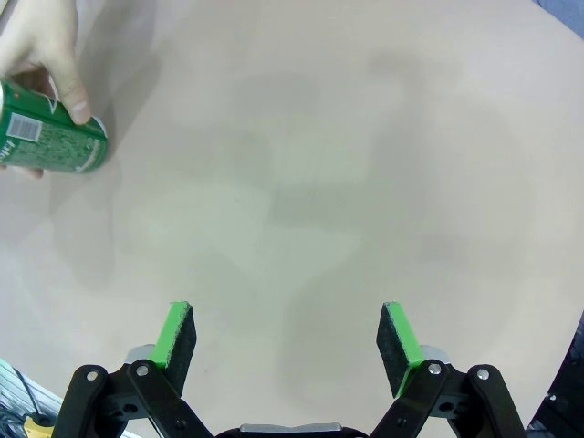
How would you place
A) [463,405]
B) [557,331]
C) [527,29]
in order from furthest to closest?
[557,331], [527,29], [463,405]

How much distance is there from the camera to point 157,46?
0.250 metres

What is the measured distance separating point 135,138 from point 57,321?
0.209 meters

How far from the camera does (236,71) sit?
0.253 m

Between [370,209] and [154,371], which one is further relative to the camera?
[370,209]

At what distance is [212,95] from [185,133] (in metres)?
0.039

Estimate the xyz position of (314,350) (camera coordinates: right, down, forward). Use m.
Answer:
(0.019, 0.110, 0.276)

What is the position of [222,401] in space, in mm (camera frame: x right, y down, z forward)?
(-68, 169, 281)

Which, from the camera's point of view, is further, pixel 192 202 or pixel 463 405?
pixel 192 202

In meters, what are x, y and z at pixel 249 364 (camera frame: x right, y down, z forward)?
(-0.039, 0.125, 0.277)

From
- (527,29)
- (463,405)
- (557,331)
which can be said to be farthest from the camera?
(557,331)

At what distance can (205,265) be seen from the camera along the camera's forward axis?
10.56 inches

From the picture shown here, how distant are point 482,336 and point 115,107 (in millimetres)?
409

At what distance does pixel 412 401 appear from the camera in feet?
0.245

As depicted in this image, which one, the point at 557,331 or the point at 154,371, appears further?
the point at 557,331

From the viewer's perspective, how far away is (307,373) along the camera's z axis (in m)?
0.278

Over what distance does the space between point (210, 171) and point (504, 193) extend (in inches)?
10.36

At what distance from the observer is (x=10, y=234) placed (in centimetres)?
26.7

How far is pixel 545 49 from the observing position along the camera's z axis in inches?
9.65

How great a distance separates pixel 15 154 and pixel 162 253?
0.150 m

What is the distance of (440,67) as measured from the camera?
0.251m

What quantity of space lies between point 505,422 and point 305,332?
22.0cm

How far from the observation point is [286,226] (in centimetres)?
26.5
